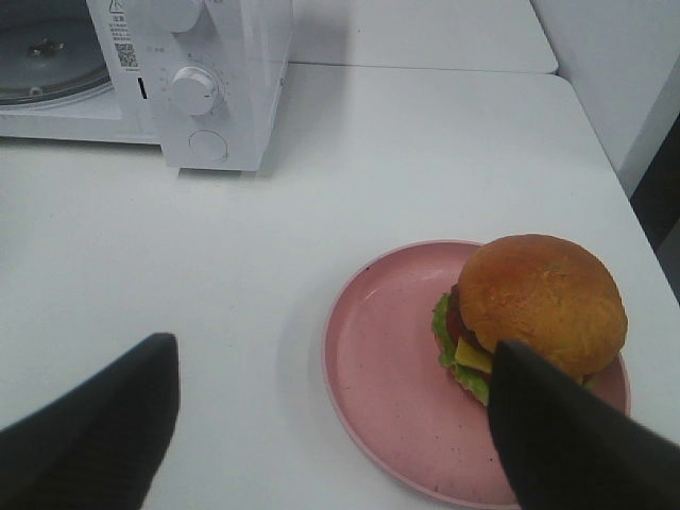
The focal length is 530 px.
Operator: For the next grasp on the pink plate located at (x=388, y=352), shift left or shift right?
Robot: To center on the pink plate located at (x=388, y=352), the arm must translate right.
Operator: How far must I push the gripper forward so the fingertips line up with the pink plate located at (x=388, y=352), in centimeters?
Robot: Depth-wise, along the approach, the pink plate located at (x=388, y=352) lies in front of the fingers by 22.6 centimeters.
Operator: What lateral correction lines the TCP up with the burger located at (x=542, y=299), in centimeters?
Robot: The lateral move that lines the hand up with the burger located at (x=542, y=299) is 12.0 centimeters to the right.
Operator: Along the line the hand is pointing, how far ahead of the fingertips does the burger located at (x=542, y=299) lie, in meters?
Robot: Only counting the approach direction, the burger located at (x=542, y=299) is forward of the fingertip plane by 0.171 meters.
